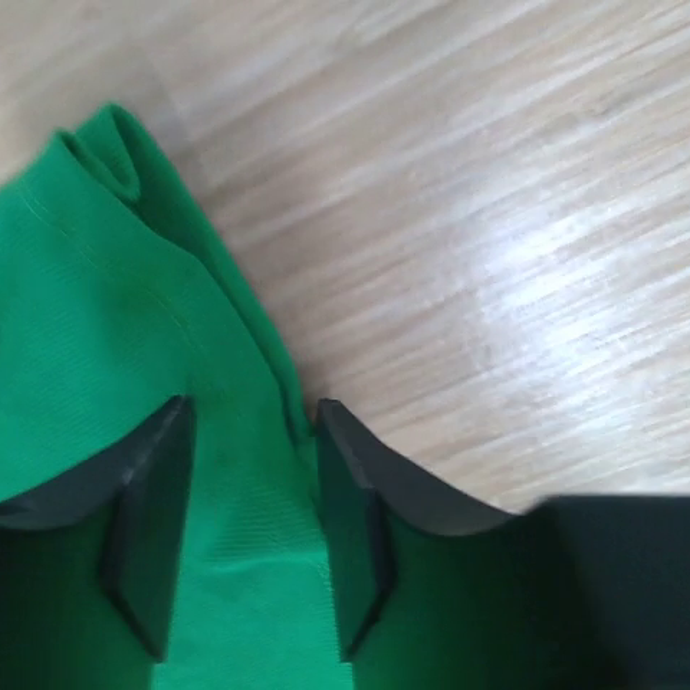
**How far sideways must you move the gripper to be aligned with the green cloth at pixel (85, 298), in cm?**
4.2 centimeters left

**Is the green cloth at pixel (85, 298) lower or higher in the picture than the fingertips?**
Higher

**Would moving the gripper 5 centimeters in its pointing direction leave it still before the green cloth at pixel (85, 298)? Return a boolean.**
False

